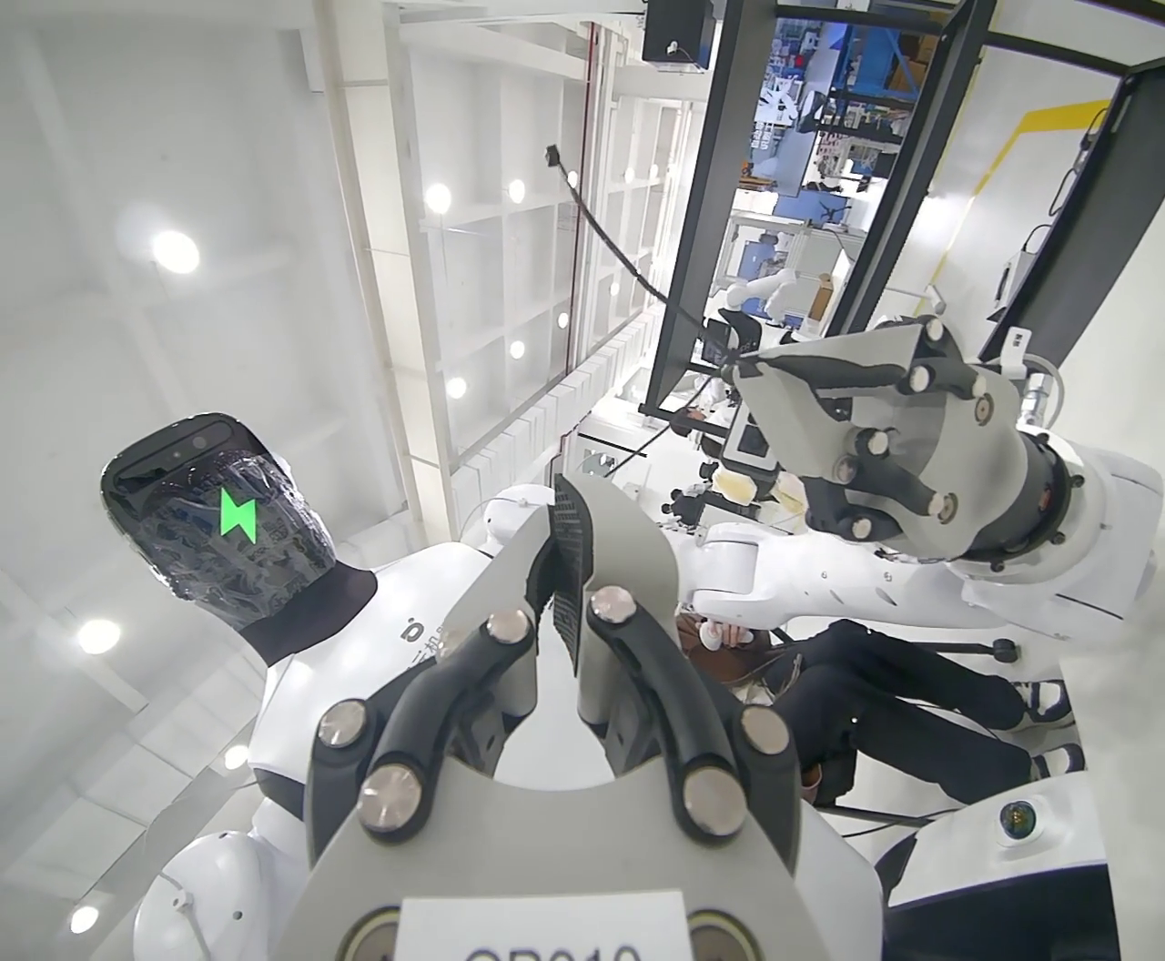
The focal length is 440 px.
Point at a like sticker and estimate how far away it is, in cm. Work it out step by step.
Position in the image: (547, 928)
Edges: (399, 925), (686, 925)
Size in pixels = 686 - 399 = 287 px
Actual size ≈ 3.2 cm
Depth = focal length * actual size / size in pixels = 440 * 3.2 / 287 = 4.9 cm
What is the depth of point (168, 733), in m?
2.956
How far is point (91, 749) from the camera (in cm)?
256.8
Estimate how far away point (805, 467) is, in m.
0.152
